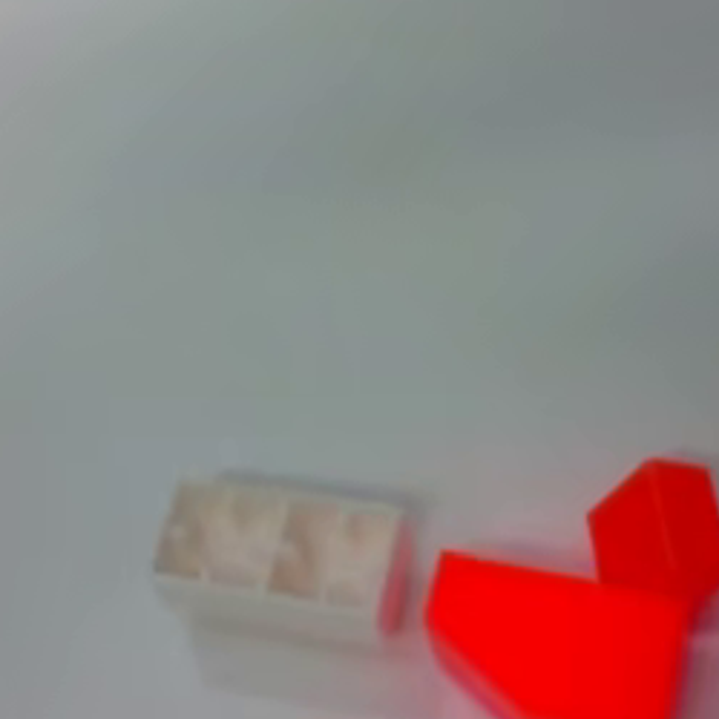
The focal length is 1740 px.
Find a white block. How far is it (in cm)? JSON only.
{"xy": [286, 559], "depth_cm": 22.4}
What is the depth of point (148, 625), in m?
0.233
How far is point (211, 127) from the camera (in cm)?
27.9
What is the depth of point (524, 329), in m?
0.247
